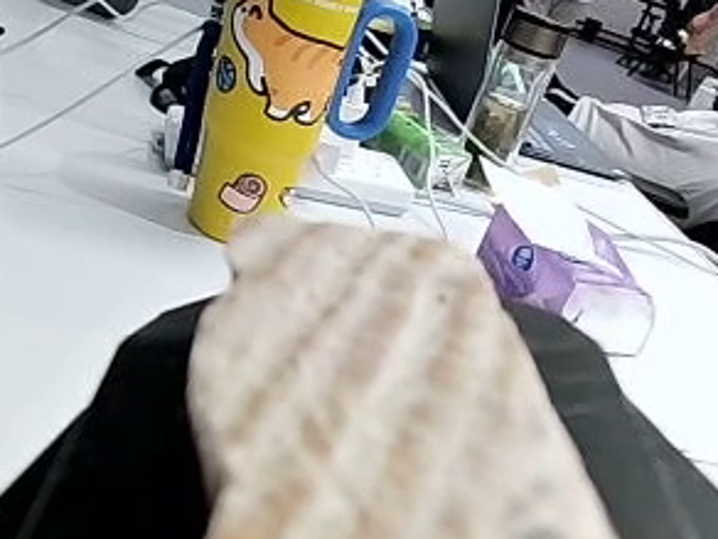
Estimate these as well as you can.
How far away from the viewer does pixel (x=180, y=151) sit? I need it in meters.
It's about 0.54 m away.
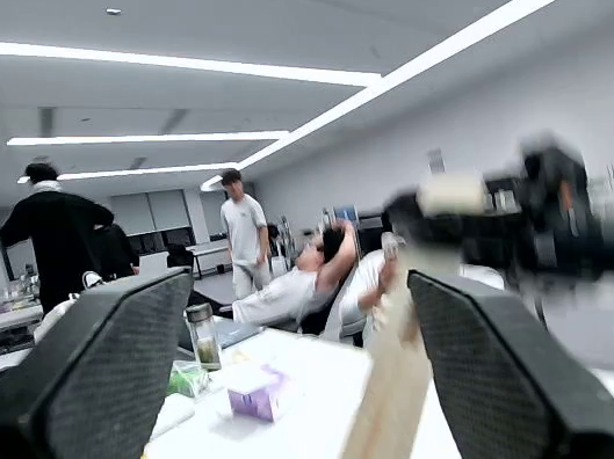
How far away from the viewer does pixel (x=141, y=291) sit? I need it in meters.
It's about 0.07 m away.
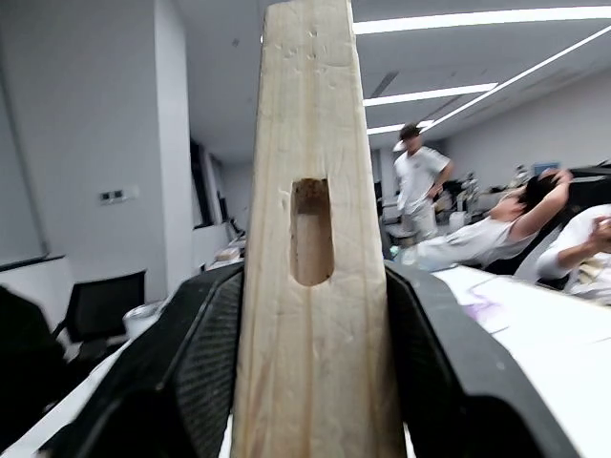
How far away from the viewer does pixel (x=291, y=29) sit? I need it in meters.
It's about 0.12 m away.
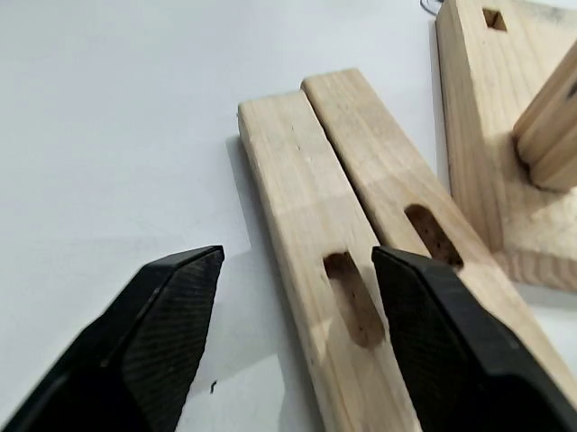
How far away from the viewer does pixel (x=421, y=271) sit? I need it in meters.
It's about 0.07 m away.
